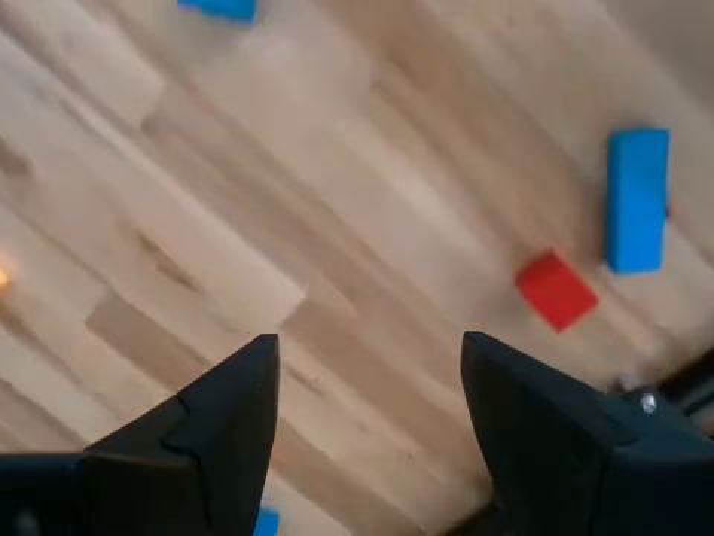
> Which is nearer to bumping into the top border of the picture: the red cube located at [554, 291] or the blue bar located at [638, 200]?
the blue bar
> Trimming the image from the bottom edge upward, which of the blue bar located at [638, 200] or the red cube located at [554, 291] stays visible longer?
the blue bar
